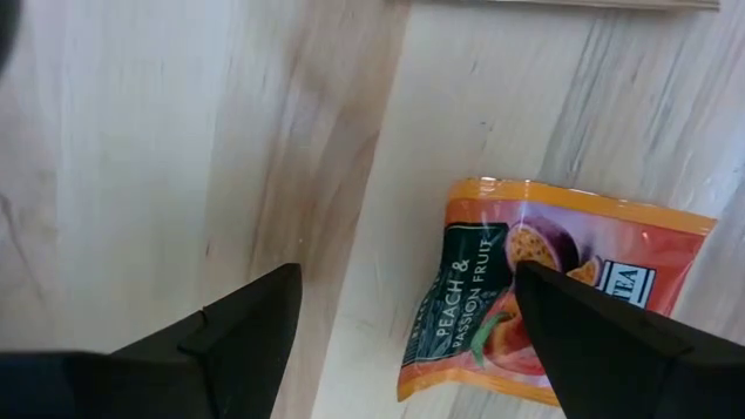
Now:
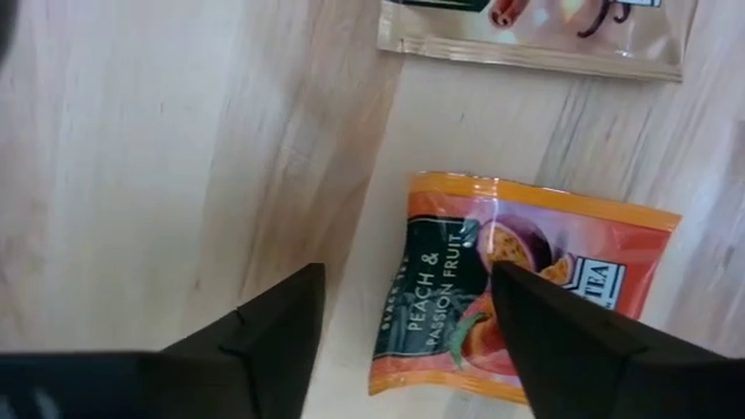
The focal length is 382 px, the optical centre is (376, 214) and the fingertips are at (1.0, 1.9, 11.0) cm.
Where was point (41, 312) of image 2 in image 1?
[58, 284]
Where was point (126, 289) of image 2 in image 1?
[137, 263]
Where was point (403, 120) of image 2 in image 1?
[412, 71]
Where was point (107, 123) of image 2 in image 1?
[107, 89]
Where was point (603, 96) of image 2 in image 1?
[629, 31]
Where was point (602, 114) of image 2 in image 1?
[627, 53]
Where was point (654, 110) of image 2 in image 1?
[685, 45]
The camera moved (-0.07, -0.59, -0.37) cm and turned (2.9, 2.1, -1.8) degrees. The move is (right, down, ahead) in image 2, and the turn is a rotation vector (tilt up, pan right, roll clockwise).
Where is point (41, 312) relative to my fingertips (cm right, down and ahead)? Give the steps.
In image 1: (58, 284)
Lens distortion: small, but the parallax is too slight for a reliable depth
Depth by eye ≈ 11.3 cm
Right of the camera ≈ -10.1 cm
Down from the camera ≈ 2.9 cm
Offset = (right, down, depth) − fingertips = (-10.1, 2.9, 11.3) − (1.0, 1.9, 11.0) = (-11.1, 1.0, 0.3) cm
Is that point where the fingertips would close? no
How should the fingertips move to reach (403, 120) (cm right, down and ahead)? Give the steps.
In image 1: (412, 71)
Lens distortion: small
Without the rotation = (412, 71) rotated by (-2.9, -2.1, 1.8) degrees = (401, 94)
Parallax in y = 94 − 120 = -26 px
Pixels from centre = 94 − 214 = -120 px
Depth = (focal length × move down − pixels from centre × move ahead) / parallax = (382 × (-0.59) − (-120) × (-0.37)) / (-26) = (-225.38 − 44.4) / (-26) = -269.78 / (-26) = 10.4 cm
Right of the camera = (x − centre x) × depth / focal length = (403 − 376) × 10.4 / 382 = 0.7 cm
Down from the camera = (y − centre y) × depth / focal length = (120 − 214) × 10.4 / 382 = -2.6 cm
Offset = (right, down, depth) − fingertips = (0.7, -2.6, 10.4) − (1.0, 1.9, 11.0) = (-0.3, -4.5, -0.6) cm
Is that point where the fingertips would close? no
